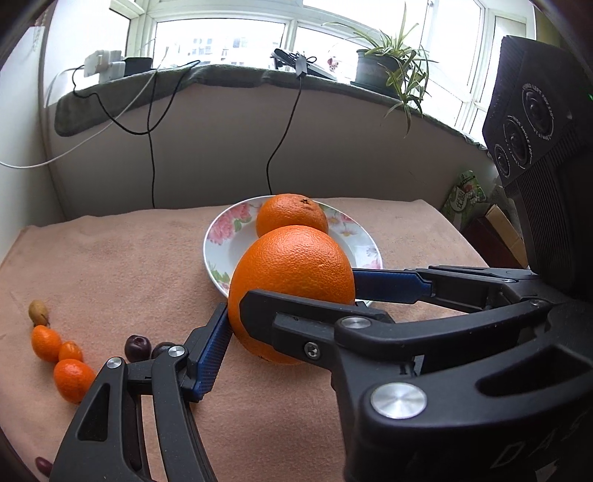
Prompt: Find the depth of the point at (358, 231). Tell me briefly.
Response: Looks like 258 millimeters.

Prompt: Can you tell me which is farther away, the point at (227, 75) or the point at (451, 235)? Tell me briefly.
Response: Looks like the point at (451, 235).

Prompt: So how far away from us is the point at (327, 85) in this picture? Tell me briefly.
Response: About 352 millimeters from the camera.

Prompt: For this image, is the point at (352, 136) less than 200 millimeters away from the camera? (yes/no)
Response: no

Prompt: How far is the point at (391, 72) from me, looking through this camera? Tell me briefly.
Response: The depth is 293 millimeters.

